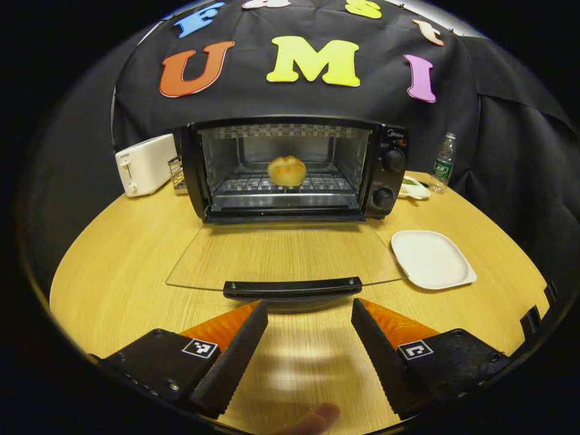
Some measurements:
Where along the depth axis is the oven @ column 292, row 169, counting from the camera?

0.304 m

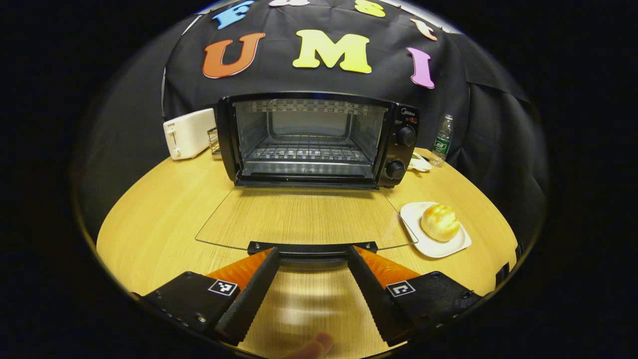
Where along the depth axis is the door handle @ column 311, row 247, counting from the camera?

0.149 m

